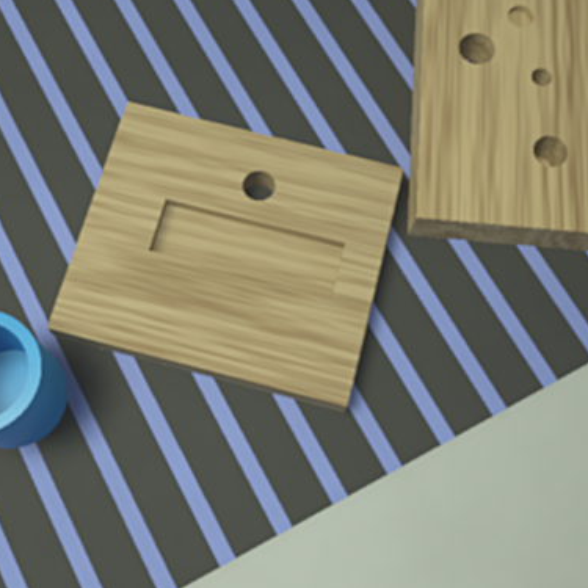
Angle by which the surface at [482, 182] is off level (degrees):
0
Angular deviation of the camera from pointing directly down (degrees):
20
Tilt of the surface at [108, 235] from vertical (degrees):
90
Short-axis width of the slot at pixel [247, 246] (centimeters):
3
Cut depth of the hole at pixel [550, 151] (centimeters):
2
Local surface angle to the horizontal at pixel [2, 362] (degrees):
1
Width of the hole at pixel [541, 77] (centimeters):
1
